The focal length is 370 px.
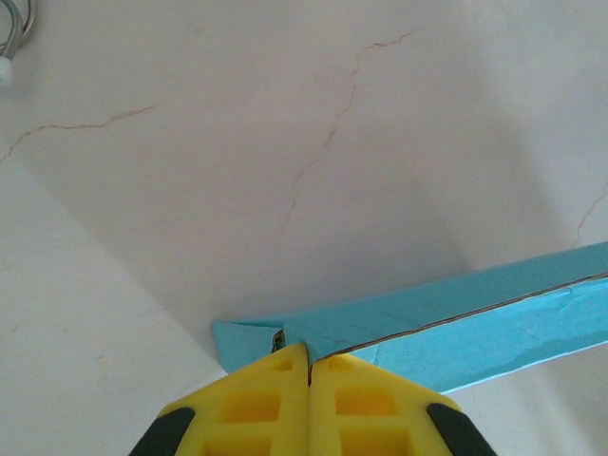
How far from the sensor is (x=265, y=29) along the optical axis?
272mm

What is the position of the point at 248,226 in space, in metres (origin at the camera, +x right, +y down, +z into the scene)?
(-0.036, -0.001, 0.239)

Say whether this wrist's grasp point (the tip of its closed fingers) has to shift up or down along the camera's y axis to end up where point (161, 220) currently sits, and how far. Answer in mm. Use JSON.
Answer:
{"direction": "up", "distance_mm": 39}

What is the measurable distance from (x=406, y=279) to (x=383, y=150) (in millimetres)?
100

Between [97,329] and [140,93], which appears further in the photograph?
[140,93]

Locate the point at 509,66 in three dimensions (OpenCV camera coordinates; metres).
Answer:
(0.201, -0.157, 0.363)

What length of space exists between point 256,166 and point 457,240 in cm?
16.9

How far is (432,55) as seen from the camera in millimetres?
328

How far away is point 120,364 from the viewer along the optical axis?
199 millimetres

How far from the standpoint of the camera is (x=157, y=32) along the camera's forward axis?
0.242 meters

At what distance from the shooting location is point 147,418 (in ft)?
0.653

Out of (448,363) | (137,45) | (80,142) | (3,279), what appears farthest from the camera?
(137,45)

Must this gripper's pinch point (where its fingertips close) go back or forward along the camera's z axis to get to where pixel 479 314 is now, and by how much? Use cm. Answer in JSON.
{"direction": "forward", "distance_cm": 3.3}

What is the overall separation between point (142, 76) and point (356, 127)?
0.152 metres

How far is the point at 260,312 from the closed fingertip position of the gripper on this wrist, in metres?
0.142

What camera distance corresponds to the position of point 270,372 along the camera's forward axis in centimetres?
7.7

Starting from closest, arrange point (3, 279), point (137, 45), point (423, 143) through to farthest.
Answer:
point (3, 279) → point (137, 45) → point (423, 143)

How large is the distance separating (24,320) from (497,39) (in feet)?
1.453

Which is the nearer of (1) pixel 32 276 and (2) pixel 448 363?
(2) pixel 448 363

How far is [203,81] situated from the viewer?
247 mm

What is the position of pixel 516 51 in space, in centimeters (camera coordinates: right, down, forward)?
(21.2, -17.6, 37.1)

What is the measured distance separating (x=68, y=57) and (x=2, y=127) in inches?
2.20

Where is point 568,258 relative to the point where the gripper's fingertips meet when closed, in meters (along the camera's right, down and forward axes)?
(0.106, -0.022, 0.058)

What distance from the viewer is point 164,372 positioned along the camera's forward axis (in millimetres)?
206

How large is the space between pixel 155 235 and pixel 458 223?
0.228 metres

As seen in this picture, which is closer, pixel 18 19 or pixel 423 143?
pixel 18 19

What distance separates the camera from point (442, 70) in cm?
32.9
